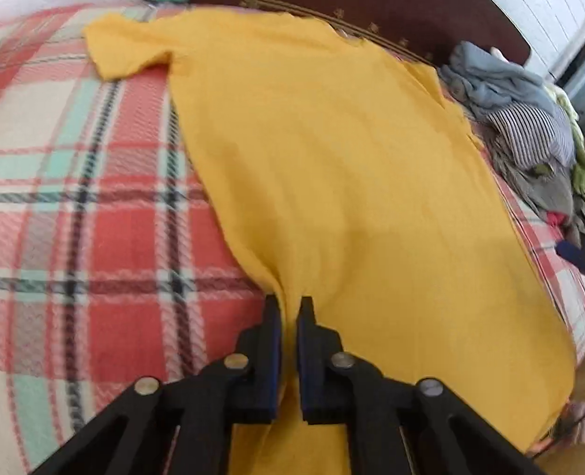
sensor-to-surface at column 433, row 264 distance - 17.1cm
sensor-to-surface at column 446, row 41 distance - 42.8cm
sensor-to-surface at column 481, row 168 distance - 26.1cm
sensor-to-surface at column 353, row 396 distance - 6.5cm
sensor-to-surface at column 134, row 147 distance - 14.9cm
